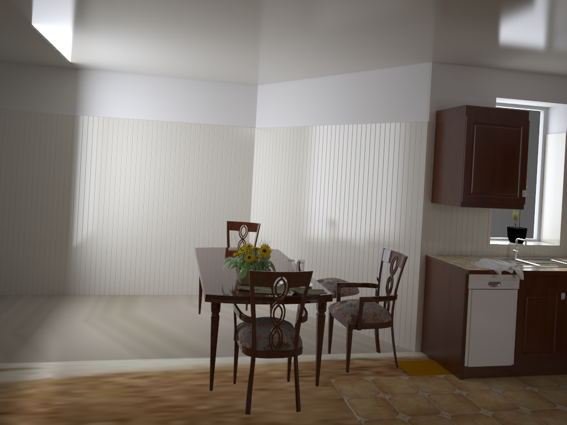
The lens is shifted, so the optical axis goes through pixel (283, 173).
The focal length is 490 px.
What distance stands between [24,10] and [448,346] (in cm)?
389

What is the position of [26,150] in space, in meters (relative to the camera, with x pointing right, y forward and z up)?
(-2.72, 5.18, 0.24)

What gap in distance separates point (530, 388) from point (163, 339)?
9.31ft

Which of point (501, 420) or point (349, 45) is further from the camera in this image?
point (349, 45)

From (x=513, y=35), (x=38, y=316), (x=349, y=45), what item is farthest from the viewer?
(x=38, y=316)

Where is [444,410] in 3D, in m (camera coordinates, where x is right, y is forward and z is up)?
(1.02, 3.08, -1.50)

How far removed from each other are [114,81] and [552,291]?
464 cm

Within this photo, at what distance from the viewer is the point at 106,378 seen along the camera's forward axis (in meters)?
3.30

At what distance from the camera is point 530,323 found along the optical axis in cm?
369

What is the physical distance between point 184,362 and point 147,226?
2.13m

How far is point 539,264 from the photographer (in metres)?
3.94

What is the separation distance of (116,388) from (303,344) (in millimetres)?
1607

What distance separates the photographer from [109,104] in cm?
536

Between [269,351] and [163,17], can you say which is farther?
[163,17]

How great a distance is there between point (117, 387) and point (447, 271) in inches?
99.1

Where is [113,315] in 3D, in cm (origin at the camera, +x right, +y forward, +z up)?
(-162, 468, -136)

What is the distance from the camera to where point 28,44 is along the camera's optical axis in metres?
4.29

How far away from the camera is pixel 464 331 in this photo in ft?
11.7

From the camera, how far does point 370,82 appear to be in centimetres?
458

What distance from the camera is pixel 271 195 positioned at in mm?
5466

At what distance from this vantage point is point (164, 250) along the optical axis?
5.50 metres

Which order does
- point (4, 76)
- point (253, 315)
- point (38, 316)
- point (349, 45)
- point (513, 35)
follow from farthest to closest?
point (4, 76), point (38, 316), point (349, 45), point (513, 35), point (253, 315)

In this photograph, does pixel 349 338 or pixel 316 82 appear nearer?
pixel 349 338
